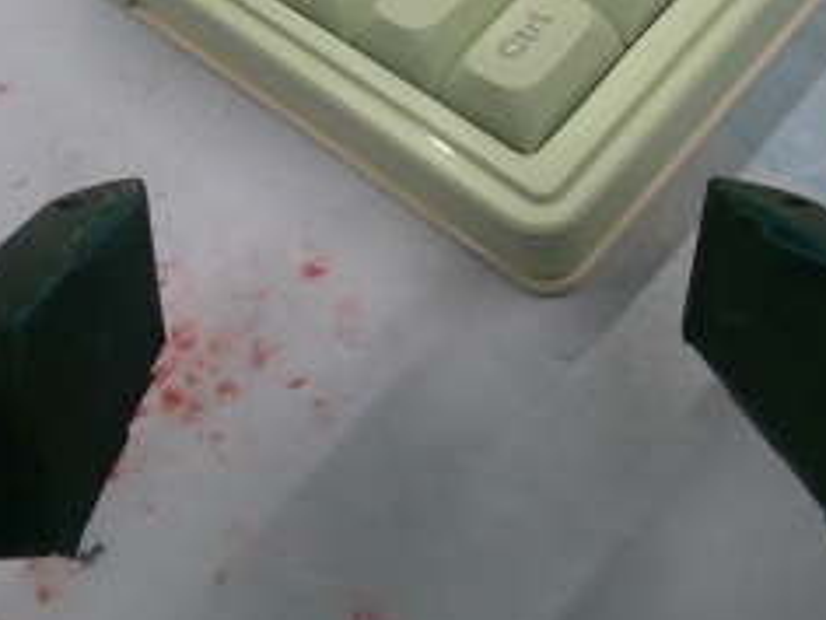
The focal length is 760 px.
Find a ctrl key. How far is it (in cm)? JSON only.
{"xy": [547, 50], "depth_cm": 10.7}
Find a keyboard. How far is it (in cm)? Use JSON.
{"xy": [505, 19], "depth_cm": 11.2}
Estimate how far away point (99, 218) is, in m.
0.093
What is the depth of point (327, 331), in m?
0.132
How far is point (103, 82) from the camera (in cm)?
17.3
